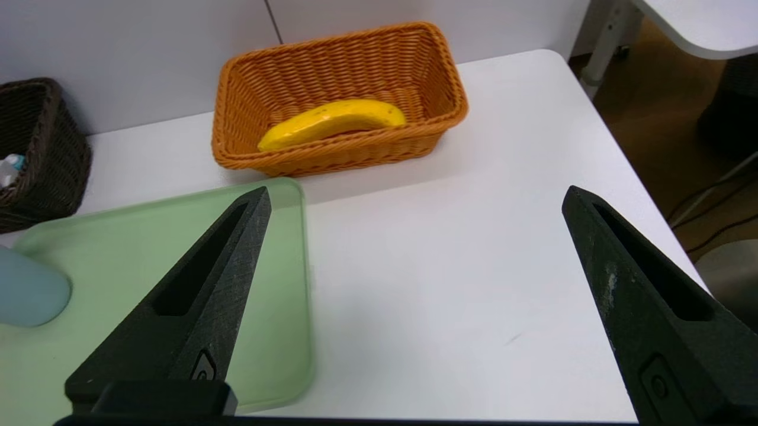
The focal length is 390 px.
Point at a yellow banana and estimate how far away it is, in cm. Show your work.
Location: (332, 122)
Opposite edges: (265, 134), (397, 107)
Size in pixels = √((397 − 265)² + (134 − 107)²) = 135 px
Real size ≈ 17.1 cm
Distance from the camera = focal length × real size / size in pixels = 390 × 17.1 / 135 = 49.4 cm
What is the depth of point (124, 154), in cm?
57.2
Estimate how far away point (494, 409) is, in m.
0.349
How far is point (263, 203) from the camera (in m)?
0.114
